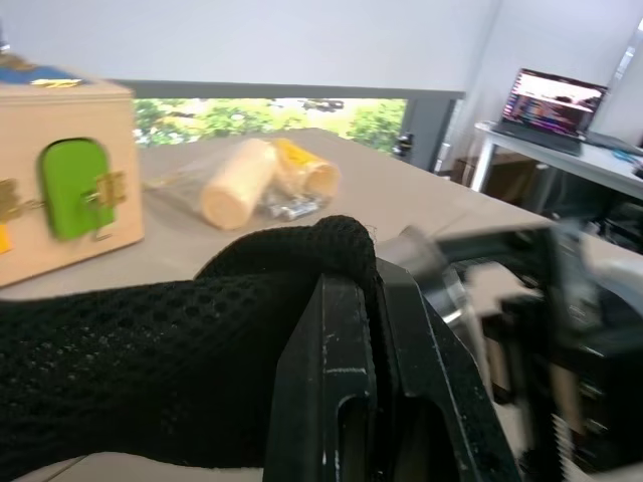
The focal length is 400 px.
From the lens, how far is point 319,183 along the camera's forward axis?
46.2 centimetres

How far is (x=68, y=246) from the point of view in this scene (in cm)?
28.8

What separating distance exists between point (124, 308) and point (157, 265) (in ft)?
0.818

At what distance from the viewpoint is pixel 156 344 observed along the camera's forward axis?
0.289 feet

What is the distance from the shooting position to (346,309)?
72 millimetres

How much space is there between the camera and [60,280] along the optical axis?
11.34 inches

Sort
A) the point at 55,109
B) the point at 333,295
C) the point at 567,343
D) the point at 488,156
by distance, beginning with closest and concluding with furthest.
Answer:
the point at 333,295 → the point at 567,343 → the point at 55,109 → the point at 488,156

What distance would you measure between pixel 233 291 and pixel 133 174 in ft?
0.845

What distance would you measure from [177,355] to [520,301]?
109mm

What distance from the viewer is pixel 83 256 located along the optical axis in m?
0.301

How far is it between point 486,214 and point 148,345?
550mm

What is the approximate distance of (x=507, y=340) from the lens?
0.139 m

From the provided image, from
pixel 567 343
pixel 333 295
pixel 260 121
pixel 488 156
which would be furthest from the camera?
pixel 488 156

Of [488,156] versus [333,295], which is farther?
[488,156]

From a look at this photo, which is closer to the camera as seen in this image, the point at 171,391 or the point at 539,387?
the point at 171,391

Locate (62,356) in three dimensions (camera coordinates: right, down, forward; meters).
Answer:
(-0.057, 0.025, 0.086)

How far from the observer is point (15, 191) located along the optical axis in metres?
0.245

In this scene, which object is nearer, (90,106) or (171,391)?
(171,391)

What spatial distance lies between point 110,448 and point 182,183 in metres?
0.331

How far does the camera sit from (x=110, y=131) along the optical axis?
27.8cm

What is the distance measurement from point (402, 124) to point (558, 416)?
4.353 feet

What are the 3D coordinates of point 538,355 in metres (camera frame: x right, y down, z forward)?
(0.073, 0.038, 0.132)

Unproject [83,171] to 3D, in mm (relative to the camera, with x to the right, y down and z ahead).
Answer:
(-164, -50, 271)
